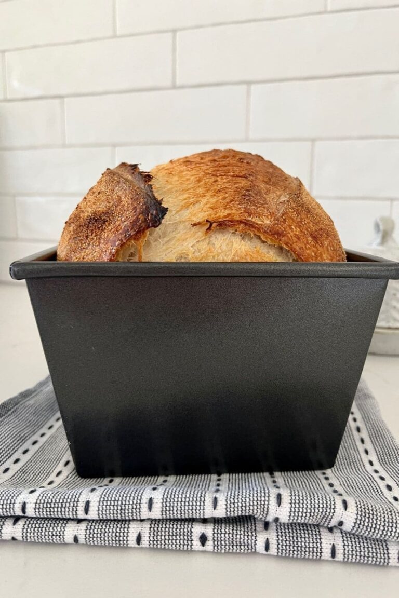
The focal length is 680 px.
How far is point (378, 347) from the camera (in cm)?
50.6
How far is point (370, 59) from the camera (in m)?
0.56
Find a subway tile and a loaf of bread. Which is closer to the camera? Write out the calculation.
Subway tile: at (269, 150), depth ≈ 62.0 cm
Loaf of bread: at (201, 214), depth ≈ 31.5 cm
Depths: 31.5 < 62.0
Answer: loaf of bread
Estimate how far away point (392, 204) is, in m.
0.59
